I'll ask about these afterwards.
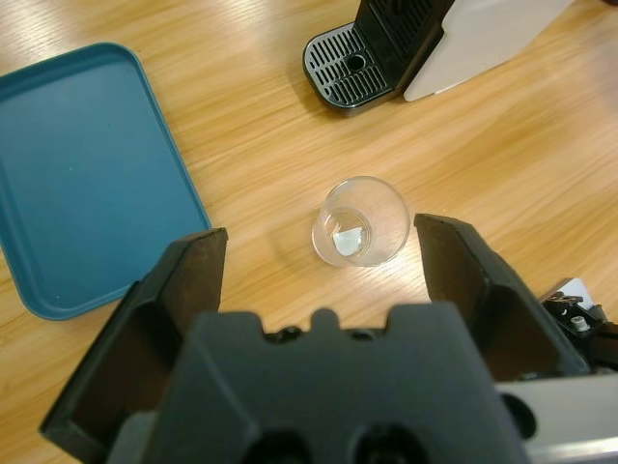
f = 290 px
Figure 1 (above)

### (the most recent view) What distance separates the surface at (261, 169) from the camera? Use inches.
roughly 11.7 inches

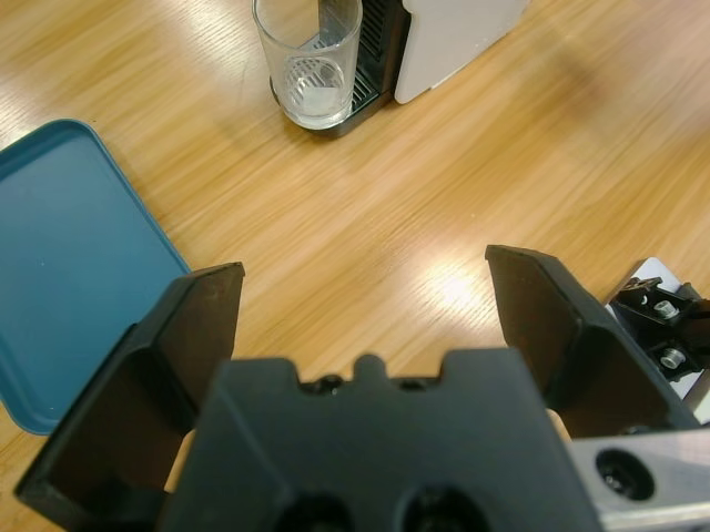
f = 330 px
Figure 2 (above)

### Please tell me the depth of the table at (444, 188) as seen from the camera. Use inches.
roughly 12.6 inches

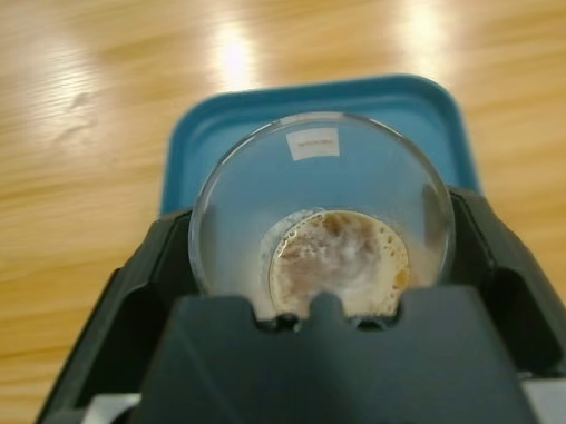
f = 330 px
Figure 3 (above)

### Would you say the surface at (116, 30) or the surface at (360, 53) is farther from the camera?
the surface at (116, 30)

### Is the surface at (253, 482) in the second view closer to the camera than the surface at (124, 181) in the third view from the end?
yes

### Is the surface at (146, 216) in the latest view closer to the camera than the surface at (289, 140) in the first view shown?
yes

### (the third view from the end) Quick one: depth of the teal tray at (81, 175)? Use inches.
roughly 10.6 inches

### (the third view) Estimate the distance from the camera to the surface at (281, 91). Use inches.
roughly 8.2 inches

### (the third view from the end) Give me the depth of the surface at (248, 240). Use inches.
roughly 11.3 inches

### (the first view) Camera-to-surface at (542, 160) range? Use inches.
roughly 13.8 inches

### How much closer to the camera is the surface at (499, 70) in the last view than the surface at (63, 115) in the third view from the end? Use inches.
3.0 inches

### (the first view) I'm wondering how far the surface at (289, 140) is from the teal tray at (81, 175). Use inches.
roughly 7.9 inches

